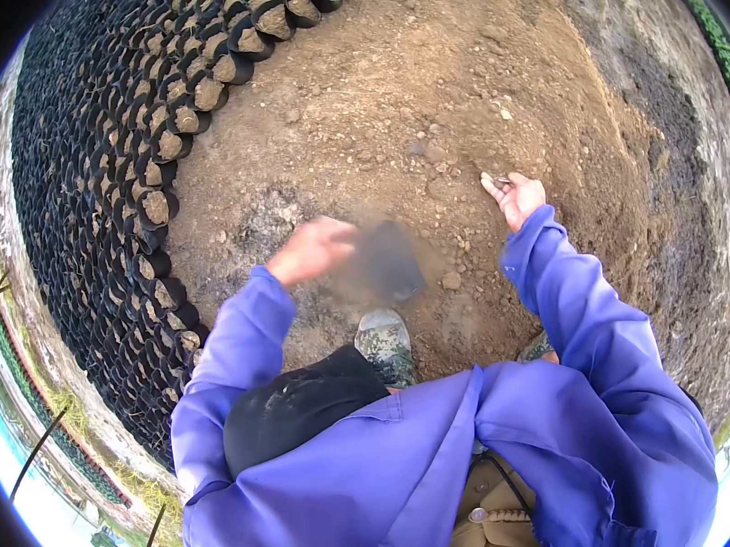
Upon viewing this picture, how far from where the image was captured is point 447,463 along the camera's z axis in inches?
6.25

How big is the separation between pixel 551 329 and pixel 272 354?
14.67 inches

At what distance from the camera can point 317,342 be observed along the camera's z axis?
1.890 feet

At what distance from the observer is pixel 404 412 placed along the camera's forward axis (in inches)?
7.92

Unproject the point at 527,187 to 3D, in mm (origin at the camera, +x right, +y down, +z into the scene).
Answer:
(241, -132, 358)

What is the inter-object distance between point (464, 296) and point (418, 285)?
9.8 centimetres

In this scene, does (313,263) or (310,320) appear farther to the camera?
(310,320)

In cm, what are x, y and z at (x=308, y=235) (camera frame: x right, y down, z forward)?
(-7.6, -5.1, 36.9)

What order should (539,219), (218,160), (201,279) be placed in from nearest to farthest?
1. (539,219)
2. (218,160)
3. (201,279)

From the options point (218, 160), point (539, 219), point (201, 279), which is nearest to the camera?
point (539, 219)

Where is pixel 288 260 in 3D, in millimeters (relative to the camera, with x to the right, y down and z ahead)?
(-99, -17, 352)

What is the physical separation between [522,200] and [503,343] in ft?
1.055

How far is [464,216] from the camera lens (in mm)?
453

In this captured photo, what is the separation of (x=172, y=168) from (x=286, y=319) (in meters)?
0.424

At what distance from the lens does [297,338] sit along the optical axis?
0.574 meters

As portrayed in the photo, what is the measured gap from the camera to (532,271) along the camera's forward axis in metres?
0.353

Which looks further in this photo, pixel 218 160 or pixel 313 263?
pixel 218 160

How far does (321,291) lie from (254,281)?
8.63 inches

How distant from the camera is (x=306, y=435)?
18.0cm

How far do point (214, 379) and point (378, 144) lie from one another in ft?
1.411

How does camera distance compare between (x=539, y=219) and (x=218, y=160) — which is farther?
(x=218, y=160)

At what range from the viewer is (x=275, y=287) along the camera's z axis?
0.328 metres

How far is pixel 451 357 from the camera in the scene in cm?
55.5
